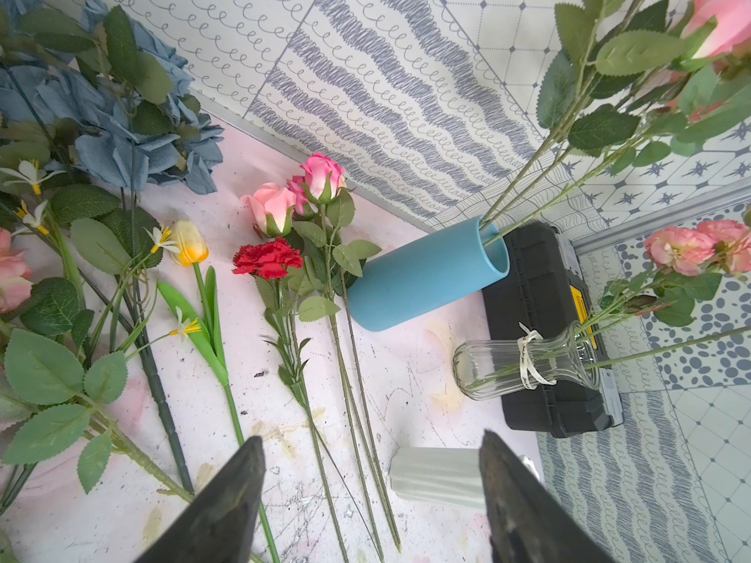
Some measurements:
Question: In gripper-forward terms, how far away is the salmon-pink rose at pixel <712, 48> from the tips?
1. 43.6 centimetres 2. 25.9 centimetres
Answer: 2.

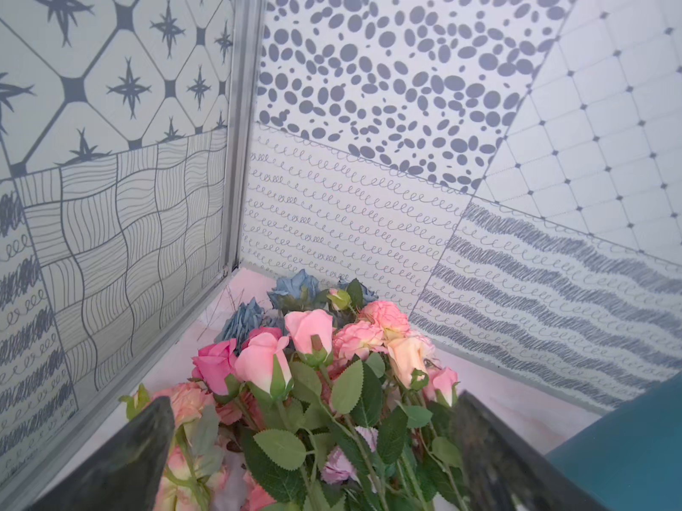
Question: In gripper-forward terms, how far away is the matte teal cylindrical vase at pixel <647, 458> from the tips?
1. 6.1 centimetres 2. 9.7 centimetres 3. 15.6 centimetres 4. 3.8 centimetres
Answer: 2.

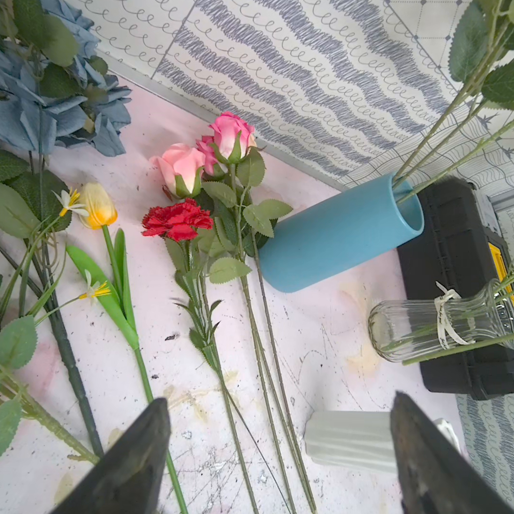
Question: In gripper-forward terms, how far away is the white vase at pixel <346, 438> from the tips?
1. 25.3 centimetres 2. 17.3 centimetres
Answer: 2.

